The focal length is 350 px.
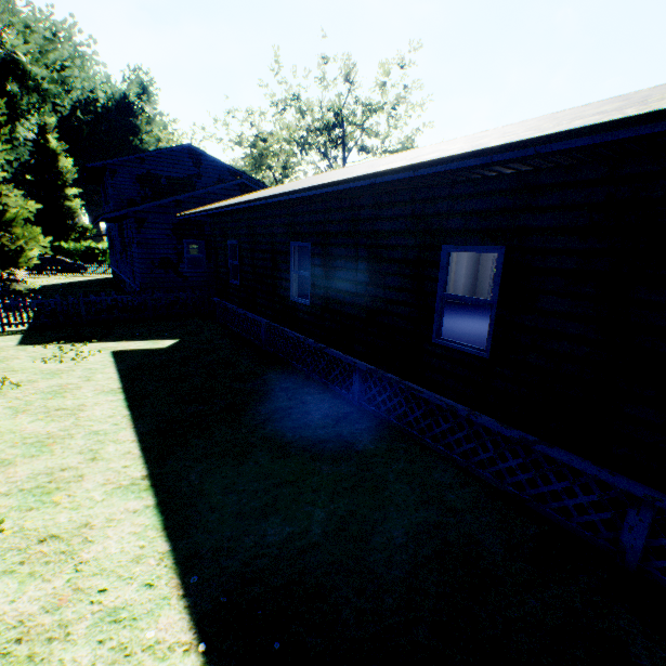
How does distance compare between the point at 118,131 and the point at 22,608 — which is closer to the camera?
the point at 22,608

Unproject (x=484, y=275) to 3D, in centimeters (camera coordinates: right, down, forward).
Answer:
(738, -279, 1681)

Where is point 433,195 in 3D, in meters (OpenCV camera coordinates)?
(1.61, -2.19, 5.53)

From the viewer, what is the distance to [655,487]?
12.1ft

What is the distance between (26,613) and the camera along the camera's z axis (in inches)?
131

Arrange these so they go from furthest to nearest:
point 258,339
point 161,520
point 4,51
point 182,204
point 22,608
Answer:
point 4,51, point 182,204, point 258,339, point 161,520, point 22,608

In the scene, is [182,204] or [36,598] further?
[182,204]

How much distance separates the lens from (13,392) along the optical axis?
804 cm

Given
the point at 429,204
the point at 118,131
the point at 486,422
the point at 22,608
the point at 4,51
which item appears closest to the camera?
the point at 22,608

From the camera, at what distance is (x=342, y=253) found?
7634mm

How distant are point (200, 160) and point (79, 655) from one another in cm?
2895

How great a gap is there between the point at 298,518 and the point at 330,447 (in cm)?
172

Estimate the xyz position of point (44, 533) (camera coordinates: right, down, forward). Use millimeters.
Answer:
(-3526, 2456, 4243)

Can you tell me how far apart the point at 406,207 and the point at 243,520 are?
545 centimetres

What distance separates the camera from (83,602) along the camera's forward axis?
345 cm

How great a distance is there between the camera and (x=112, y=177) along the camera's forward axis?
23.2 meters

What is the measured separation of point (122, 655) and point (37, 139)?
61327 millimetres

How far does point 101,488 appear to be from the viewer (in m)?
5.02

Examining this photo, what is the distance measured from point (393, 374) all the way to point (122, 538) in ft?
15.9

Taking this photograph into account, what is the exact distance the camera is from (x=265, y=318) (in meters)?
11.4

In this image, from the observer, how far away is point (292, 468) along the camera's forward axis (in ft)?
18.4

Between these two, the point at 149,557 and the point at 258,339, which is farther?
the point at 258,339

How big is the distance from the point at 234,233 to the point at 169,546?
10768mm
